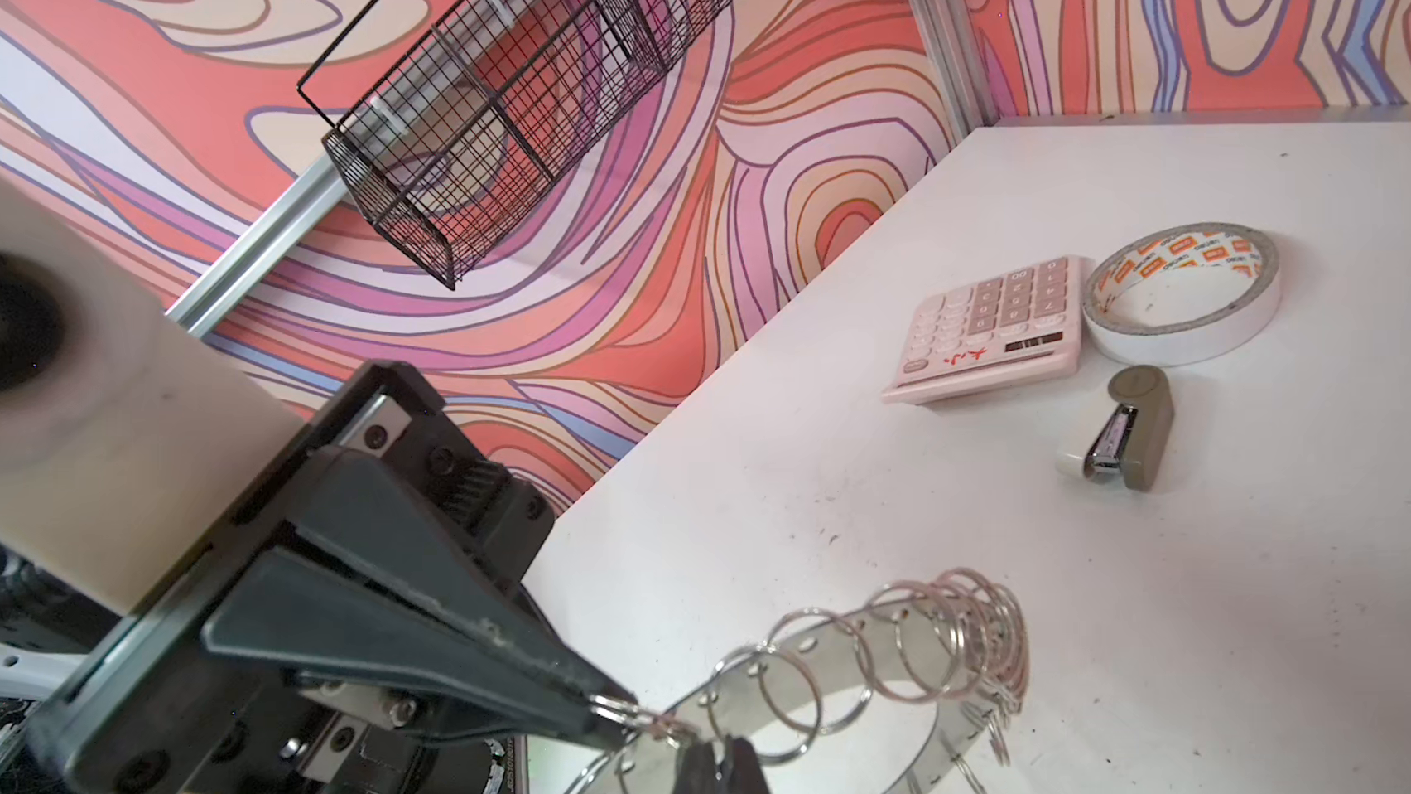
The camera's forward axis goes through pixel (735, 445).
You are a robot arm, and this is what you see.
Output the position of the pink calculator relative to the camera: x, y, z in cm, axes x forward, y left, z up. (38.9, -19.8, 7.9)
In the camera's frame, with x forward, y left, z up, what is the (x, y, z) position of the small stapler in cm? (29.8, -22.4, 1.5)
